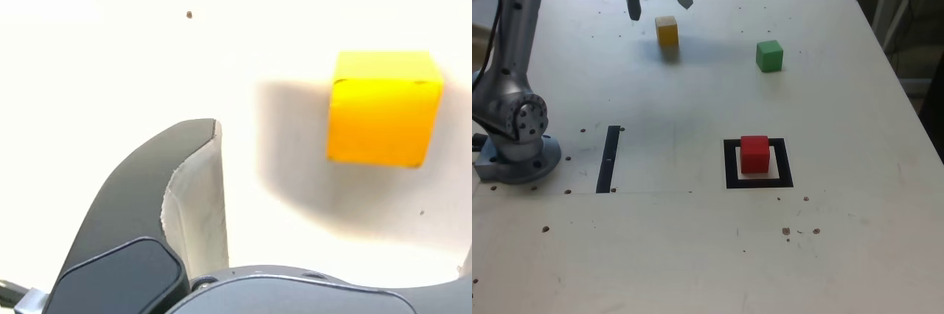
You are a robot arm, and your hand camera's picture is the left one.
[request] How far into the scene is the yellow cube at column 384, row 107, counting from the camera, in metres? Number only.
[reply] 0.147
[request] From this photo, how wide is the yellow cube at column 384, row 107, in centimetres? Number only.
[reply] 4.2
